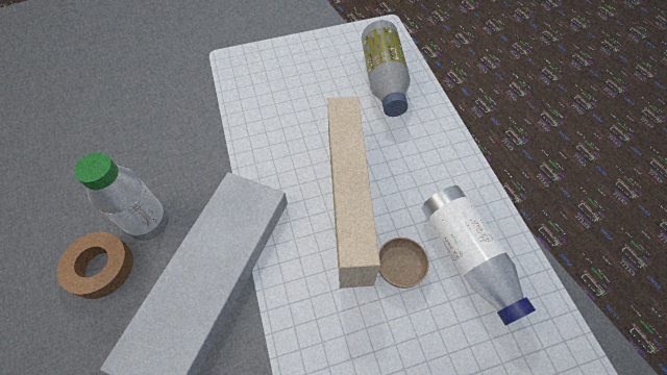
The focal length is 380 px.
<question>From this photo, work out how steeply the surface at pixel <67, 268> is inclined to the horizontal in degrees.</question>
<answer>0</answer>
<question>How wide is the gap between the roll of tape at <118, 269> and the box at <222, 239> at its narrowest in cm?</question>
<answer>4.3</answer>
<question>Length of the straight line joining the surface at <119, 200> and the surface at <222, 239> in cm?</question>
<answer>9.7</answer>
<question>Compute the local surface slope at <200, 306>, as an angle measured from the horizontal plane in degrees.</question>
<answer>0</answer>
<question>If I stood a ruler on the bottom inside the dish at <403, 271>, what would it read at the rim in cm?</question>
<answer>1.3</answer>
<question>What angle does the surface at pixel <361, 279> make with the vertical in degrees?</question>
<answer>0</answer>
